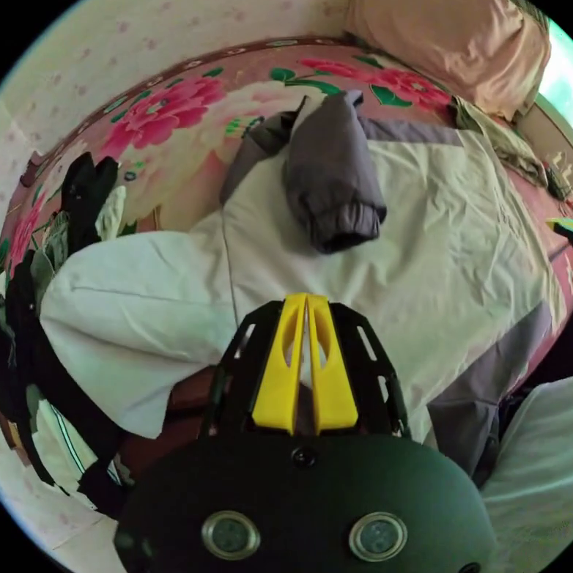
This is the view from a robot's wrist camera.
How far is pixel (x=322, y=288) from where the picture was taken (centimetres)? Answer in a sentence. Relative to the camera, pixel (x=322, y=288) sits at a depth of 25.1cm.
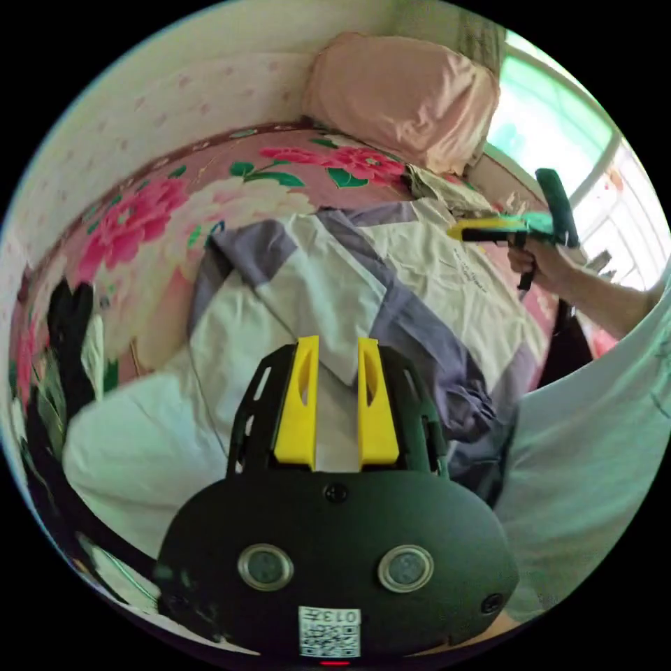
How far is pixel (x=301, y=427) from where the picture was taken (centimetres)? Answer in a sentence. Relative to the camera, pixel (x=301, y=427) sits at a depth of 7.0cm.
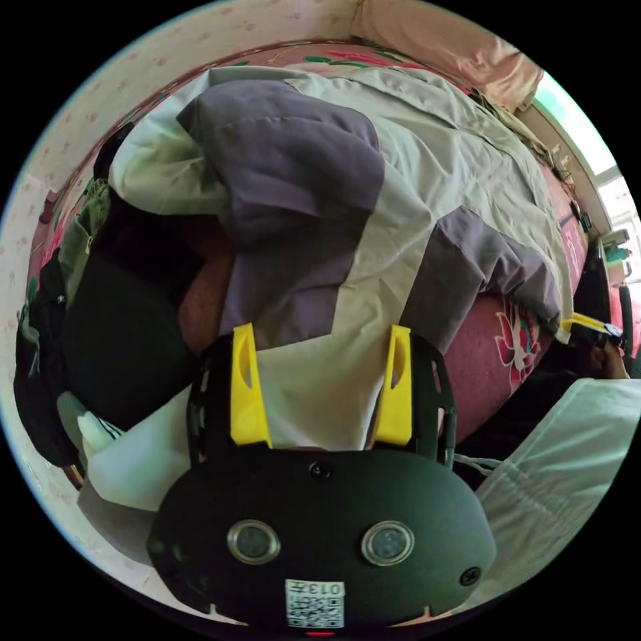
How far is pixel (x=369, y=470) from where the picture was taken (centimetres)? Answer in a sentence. Relative to the camera, pixel (x=369, y=470) sits at a depth of 4.5cm.
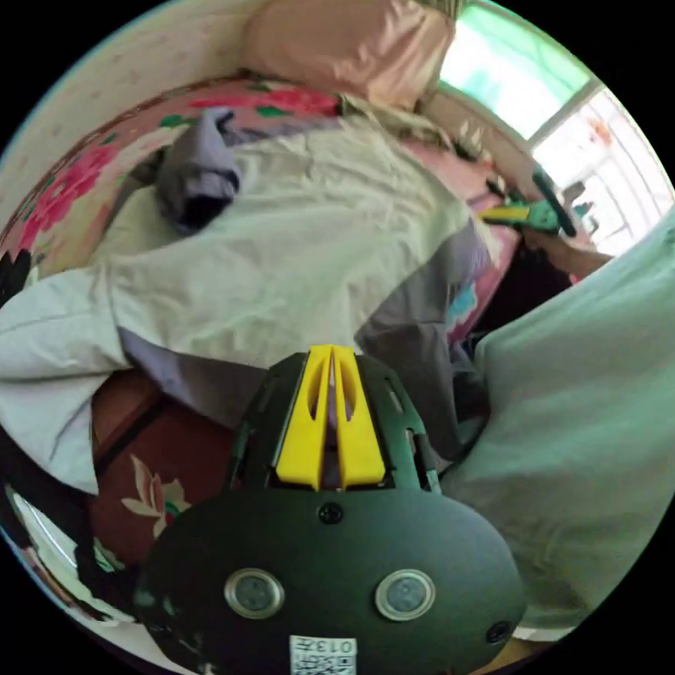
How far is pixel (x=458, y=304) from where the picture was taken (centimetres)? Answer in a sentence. Relative to the camera, pixel (x=458, y=304) sits at a depth of 34.3cm.
